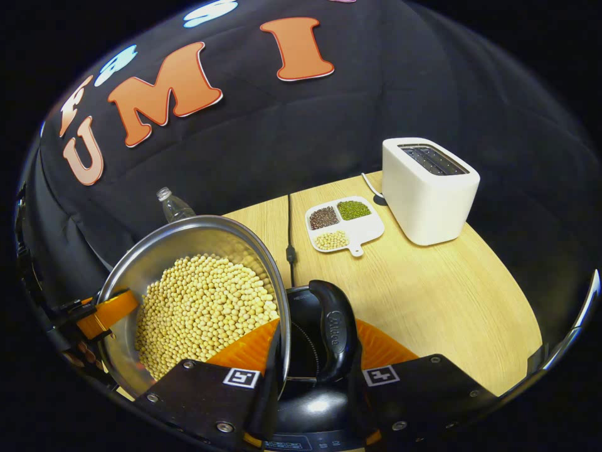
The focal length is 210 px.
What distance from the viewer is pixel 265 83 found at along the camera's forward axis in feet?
1.045

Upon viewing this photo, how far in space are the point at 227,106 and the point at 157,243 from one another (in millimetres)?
361

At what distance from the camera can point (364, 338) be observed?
0.322 ft

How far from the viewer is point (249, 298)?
17.0 cm

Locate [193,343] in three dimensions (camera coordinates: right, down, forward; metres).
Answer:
(-0.111, 0.134, 0.147)

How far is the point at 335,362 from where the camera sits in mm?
84

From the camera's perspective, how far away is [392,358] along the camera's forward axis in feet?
0.228

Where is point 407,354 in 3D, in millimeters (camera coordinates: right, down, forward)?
(54, 74, 70)

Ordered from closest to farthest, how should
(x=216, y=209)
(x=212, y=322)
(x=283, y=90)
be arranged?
(x=212, y=322), (x=283, y=90), (x=216, y=209)

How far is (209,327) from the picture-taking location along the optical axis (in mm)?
152

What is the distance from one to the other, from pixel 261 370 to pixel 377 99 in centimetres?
55.8

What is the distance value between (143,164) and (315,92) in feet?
1.627

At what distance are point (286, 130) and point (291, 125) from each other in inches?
0.79

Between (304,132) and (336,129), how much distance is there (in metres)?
0.080

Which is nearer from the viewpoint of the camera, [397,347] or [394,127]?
[397,347]

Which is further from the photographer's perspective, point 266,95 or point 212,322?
point 266,95

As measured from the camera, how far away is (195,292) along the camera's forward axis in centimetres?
18.4

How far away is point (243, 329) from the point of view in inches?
5.91

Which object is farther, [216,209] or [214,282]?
[216,209]

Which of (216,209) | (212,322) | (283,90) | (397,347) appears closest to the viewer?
(397,347)

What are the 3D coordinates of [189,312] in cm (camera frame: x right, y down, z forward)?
(-11.9, 10.2, 16.8)

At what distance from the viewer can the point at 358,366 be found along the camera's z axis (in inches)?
2.72

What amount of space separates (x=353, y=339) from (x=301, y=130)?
1.559 ft
